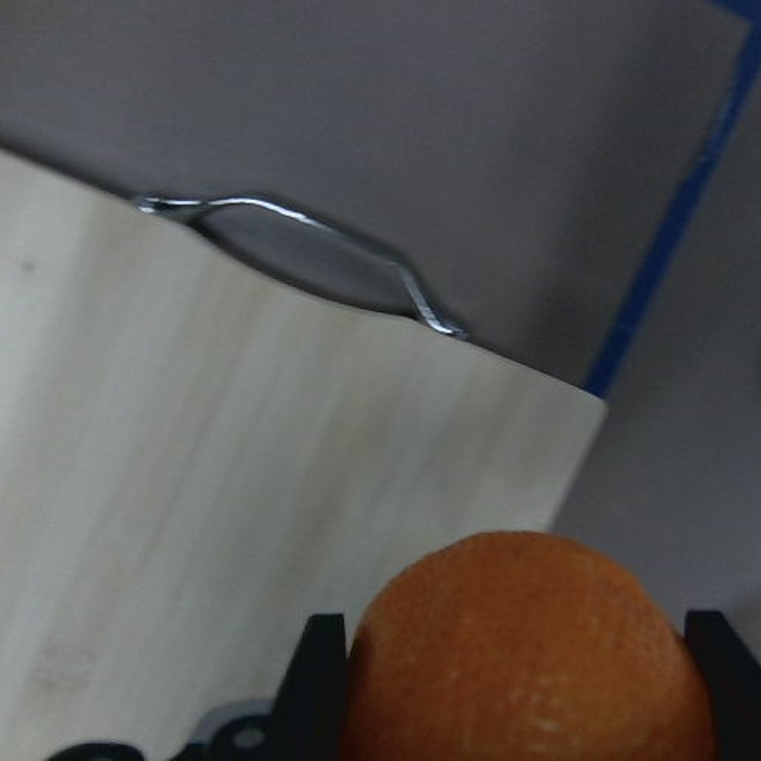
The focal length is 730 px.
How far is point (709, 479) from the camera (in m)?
0.293
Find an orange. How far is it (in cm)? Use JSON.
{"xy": [517, 646], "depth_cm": 12.3}
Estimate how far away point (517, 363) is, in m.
0.268
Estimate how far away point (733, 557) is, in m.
0.301
